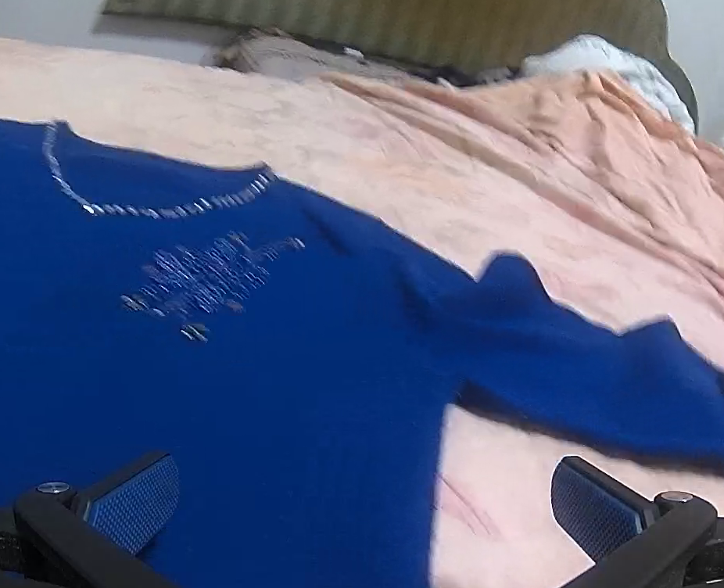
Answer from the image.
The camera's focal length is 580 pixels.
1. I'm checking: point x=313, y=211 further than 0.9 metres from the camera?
No.
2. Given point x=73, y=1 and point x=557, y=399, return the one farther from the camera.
Point x=73, y=1.
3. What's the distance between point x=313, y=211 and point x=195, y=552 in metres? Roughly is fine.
0.27 metres.
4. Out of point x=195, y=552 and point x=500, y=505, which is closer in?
Point x=195, y=552.
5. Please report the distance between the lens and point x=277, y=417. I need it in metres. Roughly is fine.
0.21 metres.
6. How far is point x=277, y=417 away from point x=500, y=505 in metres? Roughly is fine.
0.09 metres.
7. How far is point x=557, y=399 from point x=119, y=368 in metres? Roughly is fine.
0.20 metres.
